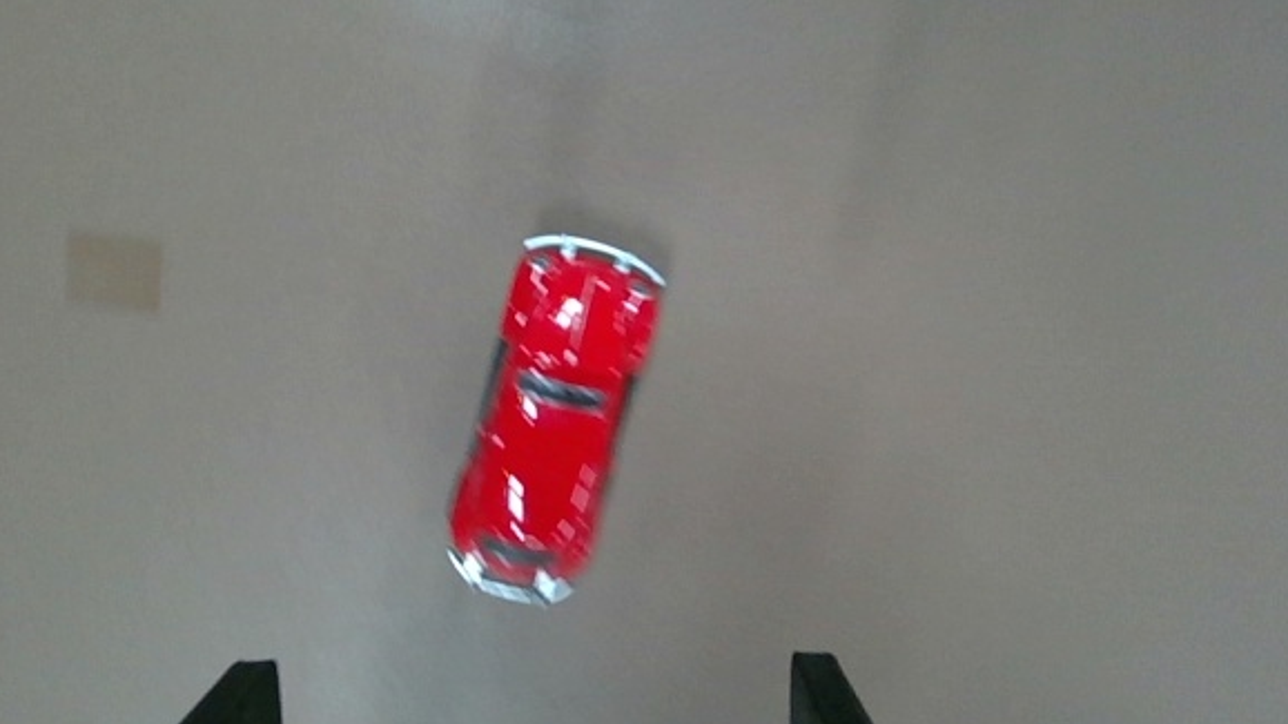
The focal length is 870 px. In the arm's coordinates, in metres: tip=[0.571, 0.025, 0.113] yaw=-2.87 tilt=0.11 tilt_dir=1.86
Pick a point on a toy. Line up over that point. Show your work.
Toy: at (555, 422)
Going straight down, the gripper lands at: (559, 492)
Error right in the image ≈ 0.000 m
Error up in the image ≈ 0.022 m
Image right, in the arm's axes = (cos(yaw), sin(yaw)) = (cos(-2.87), sin(-2.87)) = (-0.963, -0.268)
Image up, in the arm's axes = (-sin(yaw), cos(yaw)) = (0.268, -0.963)
Move = error right × image right + error up × image up = 0.000 × (-0.963, -0.268) + 0.022 × (0.268, -0.963) = (0.006, -0.021) m
New position = tip + move = (0.571, 0.025) + (0.006, -0.021) = (0.577, 0.004) m
Distance to move = √(0.006² + (-0.021)²) = 0.022 m
Lined up to begin with (within 0.02 m)? 0.022 ≥ 0.02, so no
